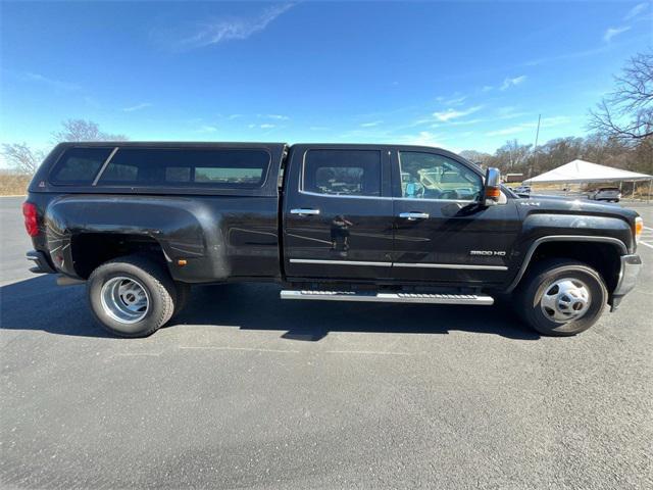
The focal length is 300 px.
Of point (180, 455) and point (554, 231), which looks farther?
point (554, 231)

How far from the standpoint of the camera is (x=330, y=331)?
3.50 m

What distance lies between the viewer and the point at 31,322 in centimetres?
371

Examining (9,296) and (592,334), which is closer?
(592,334)

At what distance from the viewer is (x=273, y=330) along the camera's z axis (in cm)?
353

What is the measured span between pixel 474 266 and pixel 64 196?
4.49 metres

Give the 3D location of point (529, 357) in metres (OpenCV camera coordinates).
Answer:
(2.01, 1.12, 3.02)

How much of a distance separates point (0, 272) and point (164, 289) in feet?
16.0

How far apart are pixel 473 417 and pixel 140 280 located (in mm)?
3438

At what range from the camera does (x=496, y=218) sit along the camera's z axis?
3170mm

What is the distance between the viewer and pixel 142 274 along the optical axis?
3.33 m

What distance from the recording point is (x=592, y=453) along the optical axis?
1.95 m

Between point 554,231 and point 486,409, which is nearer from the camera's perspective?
point 486,409

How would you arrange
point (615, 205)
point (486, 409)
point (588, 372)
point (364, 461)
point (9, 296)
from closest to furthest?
point (364, 461) → point (486, 409) → point (588, 372) → point (615, 205) → point (9, 296)

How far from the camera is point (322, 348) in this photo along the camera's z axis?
10.3 ft

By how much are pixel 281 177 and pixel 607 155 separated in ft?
199

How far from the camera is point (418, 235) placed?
127 inches

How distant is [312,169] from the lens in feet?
11.0

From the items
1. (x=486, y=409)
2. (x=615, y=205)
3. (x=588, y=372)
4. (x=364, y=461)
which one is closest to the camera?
(x=364, y=461)

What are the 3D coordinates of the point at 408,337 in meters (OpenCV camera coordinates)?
(0.92, 1.03, 3.39)

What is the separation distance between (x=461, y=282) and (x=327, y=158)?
2.03m

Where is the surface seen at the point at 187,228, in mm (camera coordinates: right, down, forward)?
(-1455, -176, 3172)

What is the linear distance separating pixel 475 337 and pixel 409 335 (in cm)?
73
